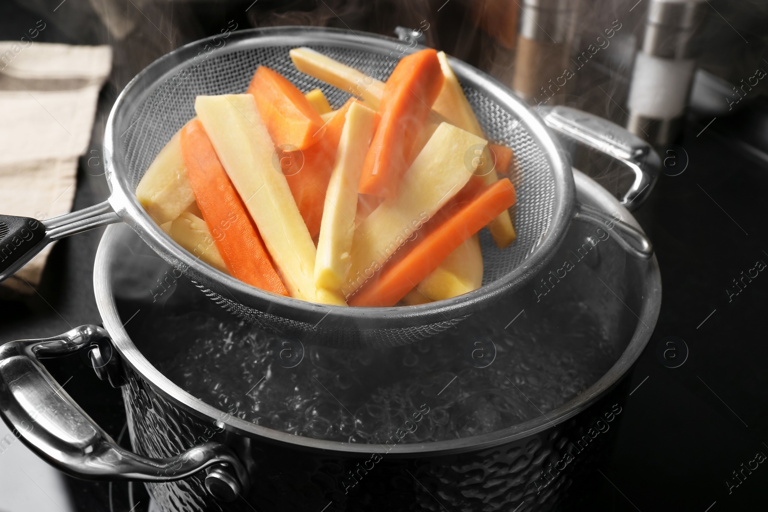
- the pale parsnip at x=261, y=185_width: 2cm
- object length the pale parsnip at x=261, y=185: 9cm
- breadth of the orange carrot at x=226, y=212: 2cm
